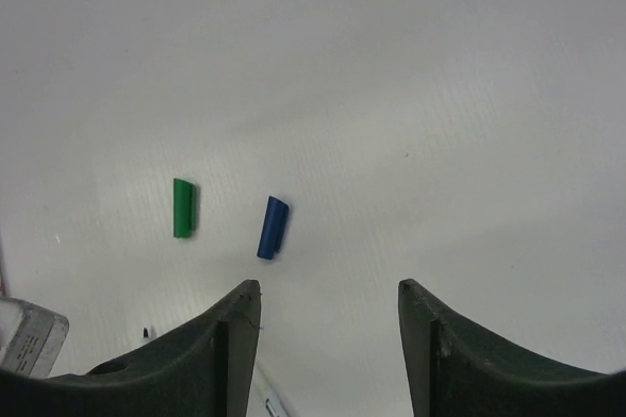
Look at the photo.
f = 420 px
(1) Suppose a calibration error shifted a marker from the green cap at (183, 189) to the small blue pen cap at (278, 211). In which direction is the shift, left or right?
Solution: right
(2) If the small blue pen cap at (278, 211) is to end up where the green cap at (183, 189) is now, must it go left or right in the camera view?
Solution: left
